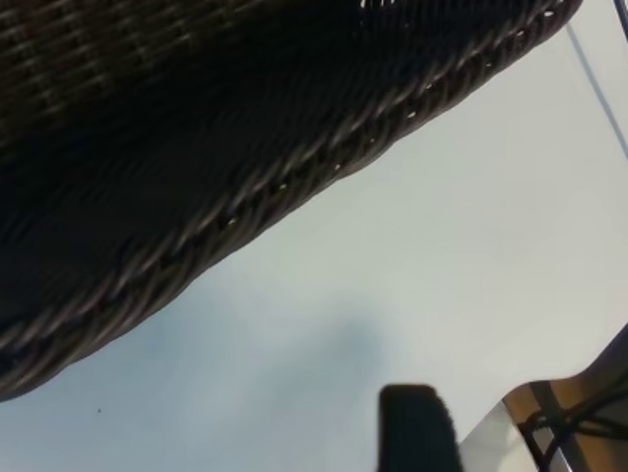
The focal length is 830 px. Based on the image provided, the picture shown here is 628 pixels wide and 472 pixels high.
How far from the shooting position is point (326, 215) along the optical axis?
25.0cm

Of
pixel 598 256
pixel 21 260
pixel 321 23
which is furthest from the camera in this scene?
pixel 598 256

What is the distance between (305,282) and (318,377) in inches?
1.09

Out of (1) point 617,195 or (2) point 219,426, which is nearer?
(2) point 219,426

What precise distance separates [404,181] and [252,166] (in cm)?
10.7

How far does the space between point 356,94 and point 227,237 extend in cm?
4.7

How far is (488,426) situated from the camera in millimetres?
294

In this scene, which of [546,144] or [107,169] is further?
[546,144]

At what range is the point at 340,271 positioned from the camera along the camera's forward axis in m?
0.253

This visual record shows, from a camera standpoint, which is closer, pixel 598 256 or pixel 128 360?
pixel 128 360

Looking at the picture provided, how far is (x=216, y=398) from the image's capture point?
22.5 cm

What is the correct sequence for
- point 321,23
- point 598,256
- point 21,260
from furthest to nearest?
1. point 598,256
2. point 321,23
3. point 21,260

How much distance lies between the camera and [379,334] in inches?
10.32

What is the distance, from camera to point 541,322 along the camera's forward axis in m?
0.311

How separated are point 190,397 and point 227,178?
0.253ft

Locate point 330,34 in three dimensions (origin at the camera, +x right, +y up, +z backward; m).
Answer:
(0.005, 0.059, -0.242)

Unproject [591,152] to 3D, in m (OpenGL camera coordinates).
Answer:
(0.107, 0.033, -0.331)

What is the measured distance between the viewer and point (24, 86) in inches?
7.42

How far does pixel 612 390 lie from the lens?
0.337 meters

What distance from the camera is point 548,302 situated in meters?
0.313

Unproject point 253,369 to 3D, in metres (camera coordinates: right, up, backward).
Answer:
(-0.017, -0.037, -0.233)

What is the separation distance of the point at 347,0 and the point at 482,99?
0.237ft

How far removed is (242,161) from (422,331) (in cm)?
11.8
